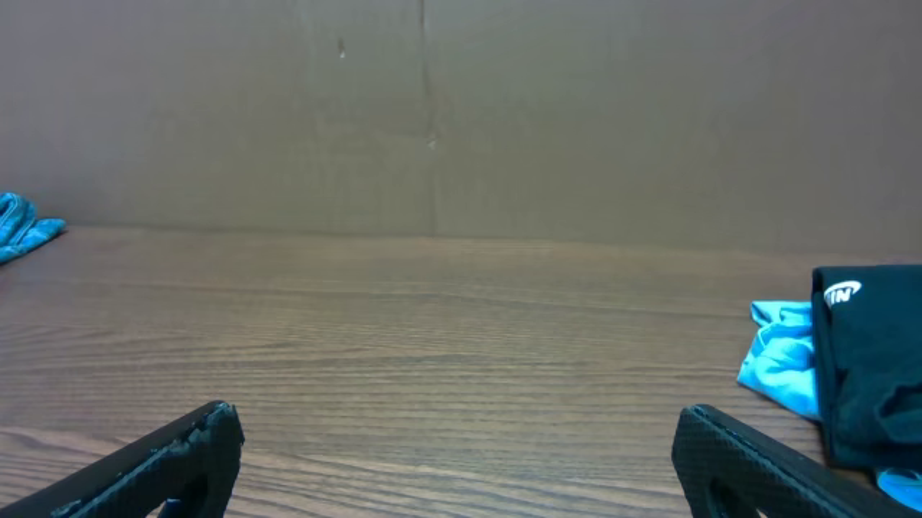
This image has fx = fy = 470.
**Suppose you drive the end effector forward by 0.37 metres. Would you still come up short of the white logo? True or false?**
false

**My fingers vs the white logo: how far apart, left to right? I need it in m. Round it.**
Roughly 0.29 metres right for the white logo.

